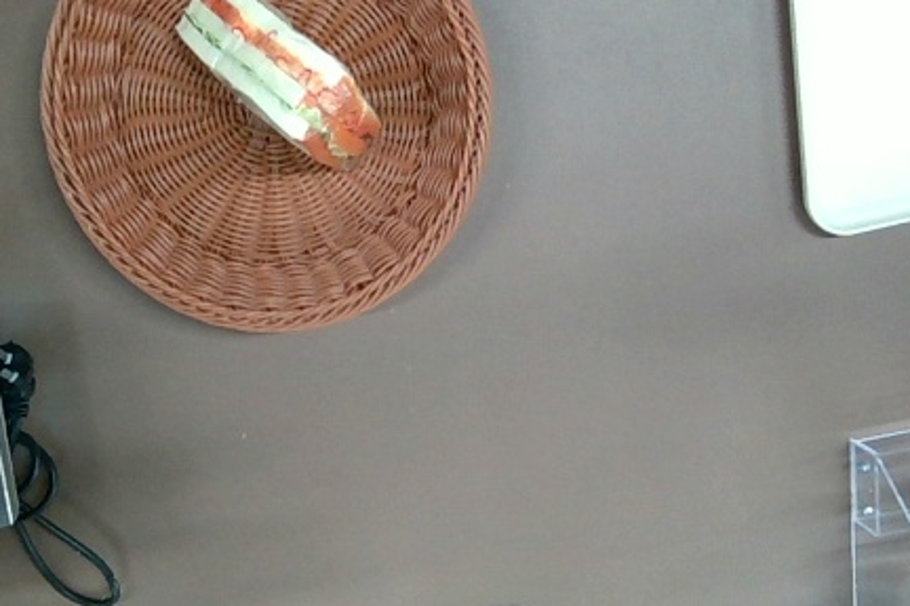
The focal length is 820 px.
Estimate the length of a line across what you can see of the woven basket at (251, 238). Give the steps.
Actual size ≈ 28.8 cm
Edges: (43, 98), (489, 98)
Size in the image = 489 − 43 = 446 px
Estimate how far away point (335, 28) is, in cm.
55.5
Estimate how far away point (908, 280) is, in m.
0.642
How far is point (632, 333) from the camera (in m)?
0.641
